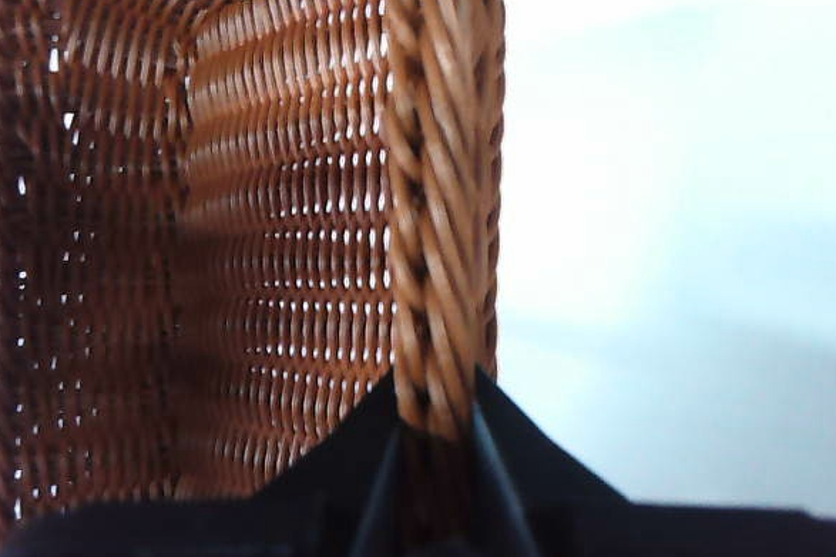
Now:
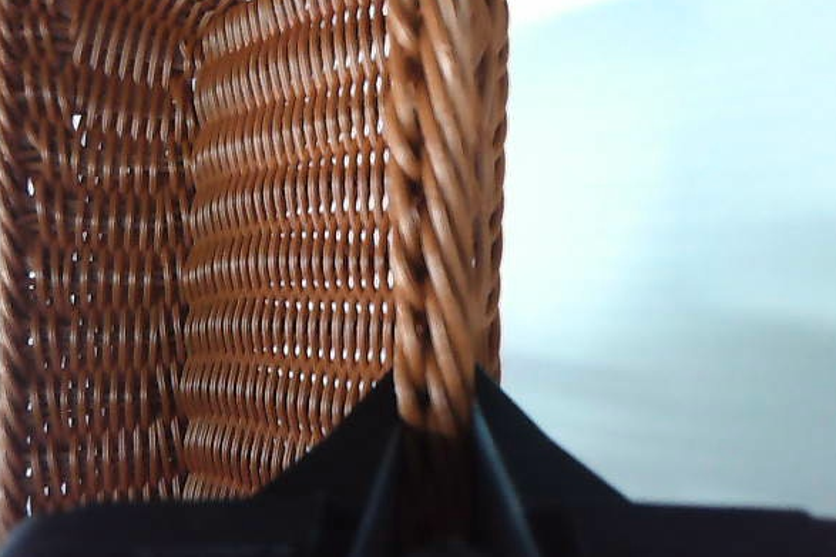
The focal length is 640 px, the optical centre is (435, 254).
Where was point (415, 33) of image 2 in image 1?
moved
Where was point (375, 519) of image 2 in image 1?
on the gripper
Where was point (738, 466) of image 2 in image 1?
out of view
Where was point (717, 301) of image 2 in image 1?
[825, 279]
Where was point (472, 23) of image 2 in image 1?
moved
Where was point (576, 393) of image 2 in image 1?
[655, 364]
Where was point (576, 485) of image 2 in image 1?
on the gripper
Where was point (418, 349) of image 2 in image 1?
moved
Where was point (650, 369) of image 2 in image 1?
[742, 345]
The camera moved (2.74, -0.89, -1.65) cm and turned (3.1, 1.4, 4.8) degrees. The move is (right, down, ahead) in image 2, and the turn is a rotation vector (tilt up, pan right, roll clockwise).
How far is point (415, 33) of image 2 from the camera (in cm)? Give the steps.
Match in image 1: it moved, so can't triangulate
Depth by eye ≈ 11.1 cm
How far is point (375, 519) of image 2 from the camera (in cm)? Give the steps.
Match in image 1: it moves with the camera, so can't triangulate
Depth by eye ≈ 8.6 cm
